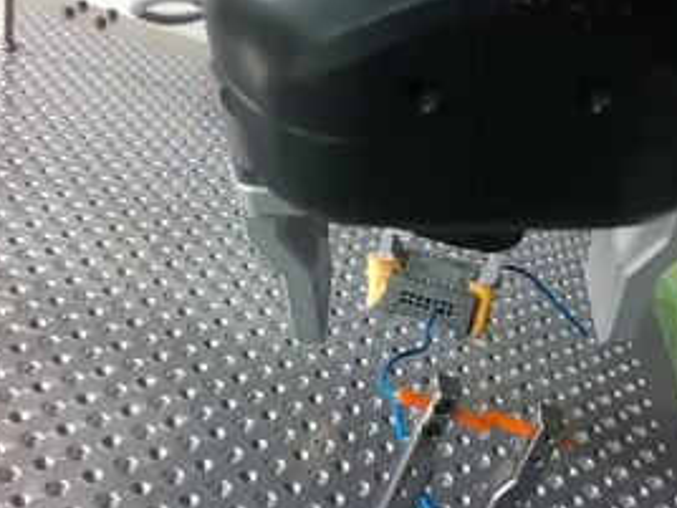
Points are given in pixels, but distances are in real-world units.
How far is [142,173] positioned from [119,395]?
0.213 m

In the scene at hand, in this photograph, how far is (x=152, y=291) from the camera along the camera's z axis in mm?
435

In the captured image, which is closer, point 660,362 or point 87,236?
point 87,236

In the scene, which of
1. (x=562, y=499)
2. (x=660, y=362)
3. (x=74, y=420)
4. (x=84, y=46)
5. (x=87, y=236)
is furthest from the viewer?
(x=84, y=46)

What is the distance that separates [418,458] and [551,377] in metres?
0.313

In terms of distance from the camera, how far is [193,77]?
706 millimetres

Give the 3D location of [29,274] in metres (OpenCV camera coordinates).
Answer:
(-0.162, 0.011, 0.422)

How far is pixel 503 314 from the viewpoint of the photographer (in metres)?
0.509

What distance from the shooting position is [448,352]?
18.01 inches

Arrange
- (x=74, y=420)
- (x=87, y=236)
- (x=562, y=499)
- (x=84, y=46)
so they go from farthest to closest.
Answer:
(x=84, y=46), (x=87, y=236), (x=562, y=499), (x=74, y=420)

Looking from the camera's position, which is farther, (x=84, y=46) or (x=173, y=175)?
(x=84, y=46)

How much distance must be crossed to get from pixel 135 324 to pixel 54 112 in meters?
0.242

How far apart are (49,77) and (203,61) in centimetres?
15.6

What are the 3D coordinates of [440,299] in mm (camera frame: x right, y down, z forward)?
(47, 21, 353)

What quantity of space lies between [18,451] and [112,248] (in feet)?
0.516

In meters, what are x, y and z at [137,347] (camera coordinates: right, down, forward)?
(-0.100, 0.047, 0.395)

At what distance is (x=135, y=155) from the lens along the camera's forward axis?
1.842ft

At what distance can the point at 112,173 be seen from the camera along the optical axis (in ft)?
1.741

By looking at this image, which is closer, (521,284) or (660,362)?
(660,362)

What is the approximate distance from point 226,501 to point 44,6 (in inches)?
22.94

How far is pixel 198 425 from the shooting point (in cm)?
36.0

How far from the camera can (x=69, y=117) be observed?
0.583 metres

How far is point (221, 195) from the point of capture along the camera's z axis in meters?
0.544
